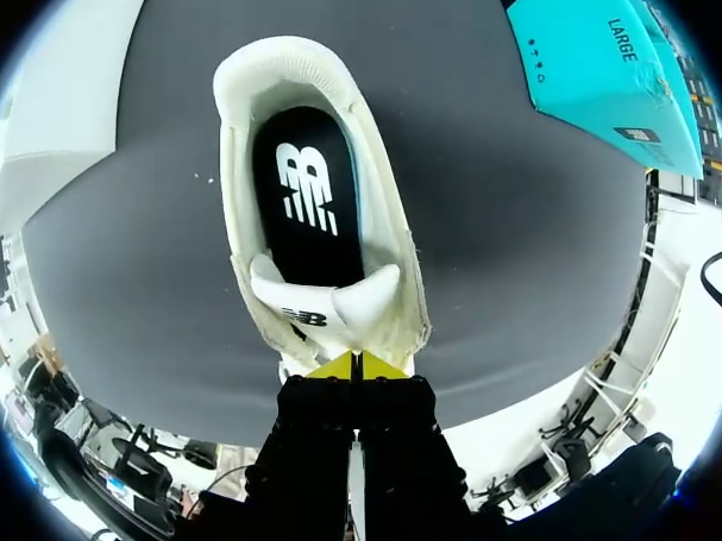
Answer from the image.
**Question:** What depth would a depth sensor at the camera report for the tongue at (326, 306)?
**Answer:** 85 mm.

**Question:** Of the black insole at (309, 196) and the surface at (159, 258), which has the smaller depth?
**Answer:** The black insole at (309, 196).

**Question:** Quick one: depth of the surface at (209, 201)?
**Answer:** 167 mm.

